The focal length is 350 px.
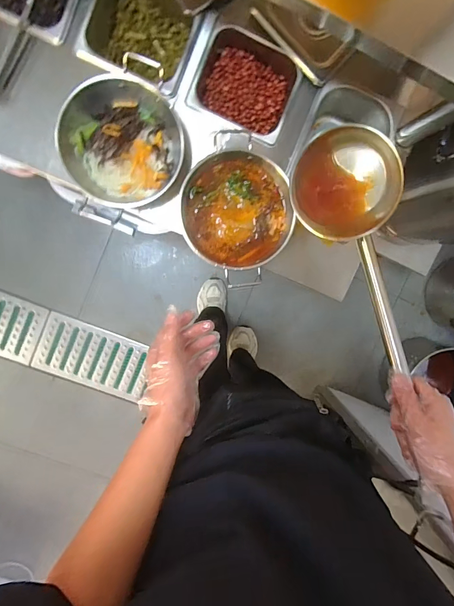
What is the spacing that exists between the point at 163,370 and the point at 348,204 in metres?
0.350

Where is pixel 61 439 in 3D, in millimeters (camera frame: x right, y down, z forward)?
(-669, 552, 1457)

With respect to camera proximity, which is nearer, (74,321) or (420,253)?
(420,253)

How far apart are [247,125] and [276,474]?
1.908 feet

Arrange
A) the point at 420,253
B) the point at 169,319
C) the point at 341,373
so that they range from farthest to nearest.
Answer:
the point at 341,373, the point at 420,253, the point at 169,319

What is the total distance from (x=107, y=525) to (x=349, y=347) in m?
1.171

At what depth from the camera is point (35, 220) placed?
1.338 m

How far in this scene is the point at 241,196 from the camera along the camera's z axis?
586 millimetres

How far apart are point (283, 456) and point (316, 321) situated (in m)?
1.005

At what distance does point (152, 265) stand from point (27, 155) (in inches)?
31.78

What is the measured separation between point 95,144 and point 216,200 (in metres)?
0.211

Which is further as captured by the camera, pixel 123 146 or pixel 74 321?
pixel 74 321

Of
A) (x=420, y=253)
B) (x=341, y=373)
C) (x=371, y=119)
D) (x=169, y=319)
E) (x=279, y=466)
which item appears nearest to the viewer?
(x=279, y=466)

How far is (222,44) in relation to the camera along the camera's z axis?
0.629 meters

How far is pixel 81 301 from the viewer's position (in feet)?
4.625

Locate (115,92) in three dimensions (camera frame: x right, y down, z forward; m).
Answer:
(-0.176, -0.335, 0.568)

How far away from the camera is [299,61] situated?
23.09 inches

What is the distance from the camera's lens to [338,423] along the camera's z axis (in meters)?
0.529

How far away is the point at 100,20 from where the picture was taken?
24.25 inches

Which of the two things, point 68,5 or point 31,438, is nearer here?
point 68,5

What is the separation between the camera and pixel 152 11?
0.618m

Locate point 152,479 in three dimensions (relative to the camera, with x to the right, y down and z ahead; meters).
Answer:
(-0.084, 0.200, 0.403)

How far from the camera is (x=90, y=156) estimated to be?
1.915ft
